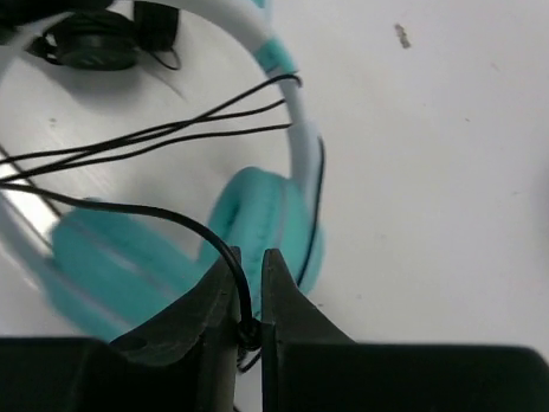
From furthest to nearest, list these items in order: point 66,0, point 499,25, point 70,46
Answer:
point 499,25 → point 70,46 → point 66,0

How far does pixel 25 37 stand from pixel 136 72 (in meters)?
0.209

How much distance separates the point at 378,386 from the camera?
1.25 inches

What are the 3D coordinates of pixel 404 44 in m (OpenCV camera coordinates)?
(0.141, -0.176, 0.503)

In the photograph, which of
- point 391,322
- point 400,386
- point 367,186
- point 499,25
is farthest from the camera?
point 499,25

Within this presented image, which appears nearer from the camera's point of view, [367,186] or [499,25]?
[367,186]

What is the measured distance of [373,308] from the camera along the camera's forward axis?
41.0 cm

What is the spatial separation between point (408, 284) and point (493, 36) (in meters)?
0.322

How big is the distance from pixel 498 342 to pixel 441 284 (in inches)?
2.91

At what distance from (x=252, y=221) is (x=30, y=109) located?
26.7 centimetres

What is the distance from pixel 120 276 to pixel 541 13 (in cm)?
59.9

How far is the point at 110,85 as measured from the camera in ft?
1.354

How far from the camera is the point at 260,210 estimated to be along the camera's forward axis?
0.239 metres

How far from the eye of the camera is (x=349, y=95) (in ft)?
1.535

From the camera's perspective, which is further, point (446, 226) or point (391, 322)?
point (446, 226)

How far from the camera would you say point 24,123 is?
386 millimetres

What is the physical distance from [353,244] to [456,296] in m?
0.109

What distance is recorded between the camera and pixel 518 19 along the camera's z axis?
1.820ft

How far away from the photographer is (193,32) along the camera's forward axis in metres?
0.447

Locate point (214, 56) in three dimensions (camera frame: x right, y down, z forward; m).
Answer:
(-0.058, -0.145, 0.445)

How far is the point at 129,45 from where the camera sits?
37.8 cm

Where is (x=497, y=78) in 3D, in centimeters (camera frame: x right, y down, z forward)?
(25.1, -14.3, 52.0)

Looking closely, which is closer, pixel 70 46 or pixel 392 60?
pixel 70 46
